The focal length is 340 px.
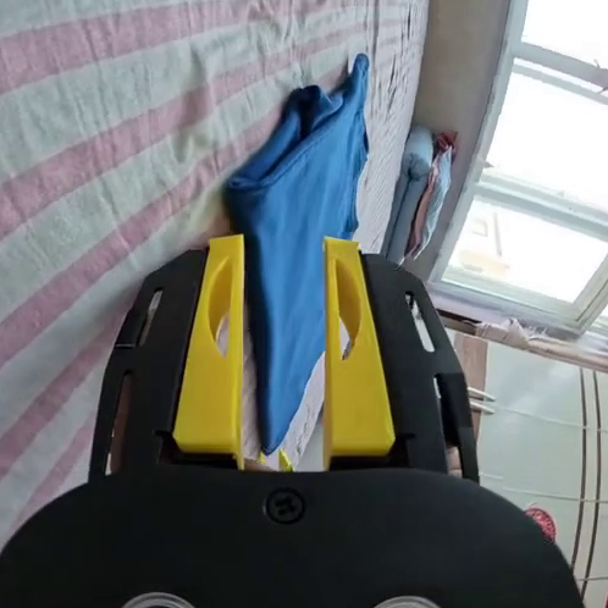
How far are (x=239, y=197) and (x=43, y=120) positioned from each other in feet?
0.421

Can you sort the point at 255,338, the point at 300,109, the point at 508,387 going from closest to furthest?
the point at 300,109, the point at 255,338, the point at 508,387

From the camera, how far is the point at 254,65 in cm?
17.1

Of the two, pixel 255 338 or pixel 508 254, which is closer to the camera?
pixel 255 338

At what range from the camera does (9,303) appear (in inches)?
3.34

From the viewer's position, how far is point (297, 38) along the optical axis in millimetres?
210

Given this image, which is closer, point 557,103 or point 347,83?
point 347,83

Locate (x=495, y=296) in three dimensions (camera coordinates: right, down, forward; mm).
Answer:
(1695, -17, 2813)

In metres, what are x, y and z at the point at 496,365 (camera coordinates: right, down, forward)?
(1.451, 0.508, 2.395)

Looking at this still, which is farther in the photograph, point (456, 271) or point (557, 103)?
point (456, 271)

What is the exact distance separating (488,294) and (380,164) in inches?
98.06

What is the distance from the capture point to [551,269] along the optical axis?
256.0cm

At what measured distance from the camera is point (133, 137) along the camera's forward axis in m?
0.111

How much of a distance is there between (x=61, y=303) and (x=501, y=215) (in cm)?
280.4

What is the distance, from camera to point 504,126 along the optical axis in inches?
71.88

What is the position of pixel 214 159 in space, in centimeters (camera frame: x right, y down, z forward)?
(-4.8, -7.7, 16.8)

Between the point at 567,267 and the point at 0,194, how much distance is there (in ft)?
11.140

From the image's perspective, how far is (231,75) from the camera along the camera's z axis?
0.503 feet

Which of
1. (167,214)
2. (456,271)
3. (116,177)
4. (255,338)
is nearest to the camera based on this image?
(116,177)

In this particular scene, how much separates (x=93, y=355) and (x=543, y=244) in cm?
309.6

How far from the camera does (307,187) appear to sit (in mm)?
275

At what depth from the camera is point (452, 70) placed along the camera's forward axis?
151.2cm

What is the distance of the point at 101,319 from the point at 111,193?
0.054 metres
